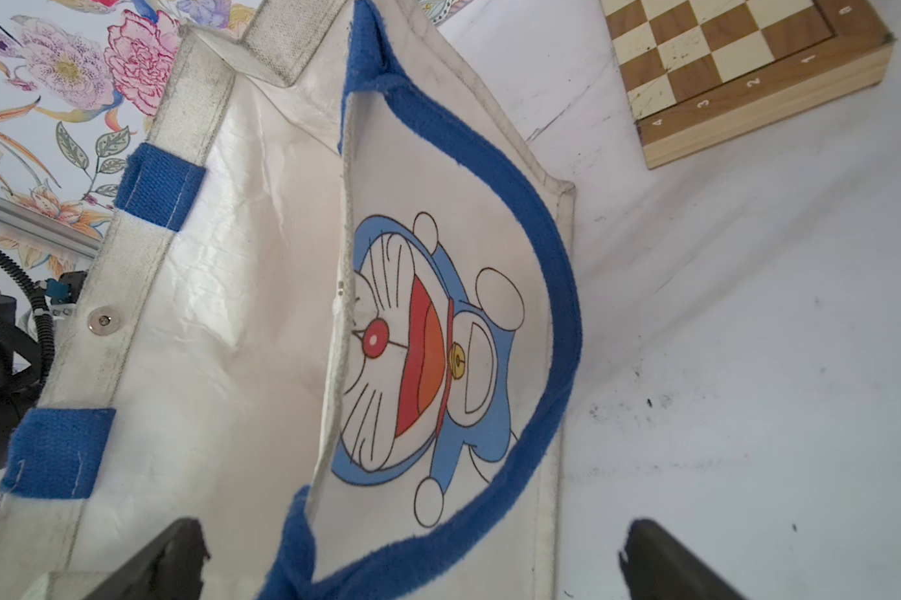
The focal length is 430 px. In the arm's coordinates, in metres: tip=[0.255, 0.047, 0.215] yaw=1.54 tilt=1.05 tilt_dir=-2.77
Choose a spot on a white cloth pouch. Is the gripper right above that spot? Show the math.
White cloth pouch: pixel (276, 226)
Where the gripper would land: (617, 540)
Gap right in the picture ≈ -0.148 m
Gap up in the picture ≈ 0.173 m
Picture right, in the arm's axes = (cos(yaw), sin(yaw)) = (cos(1.54), sin(1.54)) = (0.031, 1.000)
Picture up, in the arm's axes = (-sin(yaw), cos(yaw)) = (-1.000, 0.031)
Move = gap right · picture right + gap up · picture up = -0.148 · (0.031, 1.000) + 0.173 · (-1.000, 0.031) = (-0.178, -0.143) m
Goal = tip + move = (0.255, 0.047) + (-0.178, -0.143) = (0.077, -0.096) m
Distance to move = √((-0.178)² + (-0.143)²) = 0.228 m
Lined up (within 0.02 m)? 0.228 ≥ 0.02, so no
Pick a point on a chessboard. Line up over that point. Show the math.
Chessboard: pixel (747, 29)
Where the gripper would land: (617, 540)
Gap right in the picture ≈ 0.135 m
Gap up in the picture ≈ 0.266 m
Picture right, in the arm's axes = (cos(yaw), sin(yaw)) = (cos(1.54), sin(1.54)) = (0.031, 1.000)
Picture up, in the arm's axes = (-sin(yaw), cos(yaw)) = (-1.000, 0.031)
Move = gap right · picture right + gap up · picture up = 0.135 · (0.031, 1.000) + 0.266 · (-1.000, 0.031) = (-0.262, 0.143) m
Goal = tip + move = (0.255, 0.047) + (-0.262, 0.143) = (-0.007, 0.190) m
Distance to move = √((-0.262)² + 0.143²) = 0.298 m
Lined up to begin with (within 0.02 m)? 0.298 ≥ 0.02, so no
